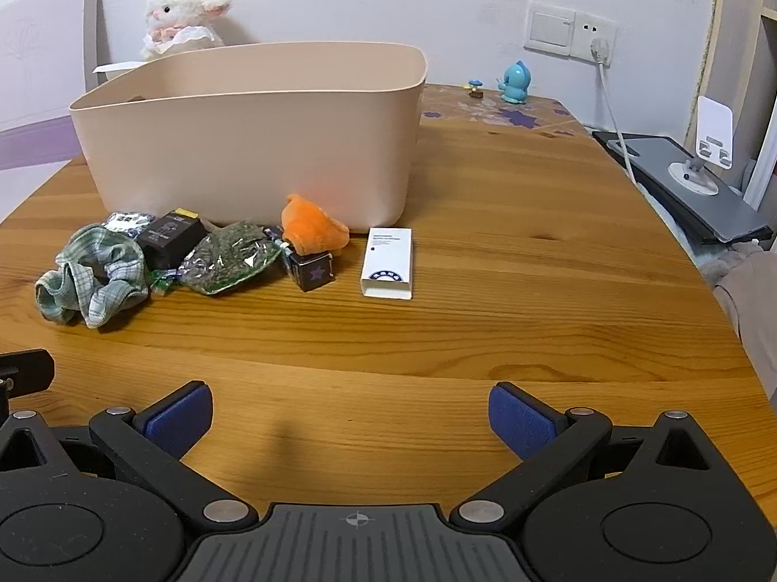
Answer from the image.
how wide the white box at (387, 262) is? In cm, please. Probably around 3 centimetres.
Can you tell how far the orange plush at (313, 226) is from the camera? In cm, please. The camera is 27 centimetres from the orange plush at (313, 226).
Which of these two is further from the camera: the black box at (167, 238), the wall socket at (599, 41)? the wall socket
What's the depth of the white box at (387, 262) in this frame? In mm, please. 291 millimetres or so.
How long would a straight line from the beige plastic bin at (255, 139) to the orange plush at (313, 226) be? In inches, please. Looks like 3 inches.
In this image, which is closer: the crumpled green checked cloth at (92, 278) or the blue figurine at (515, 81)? The crumpled green checked cloth is closer.
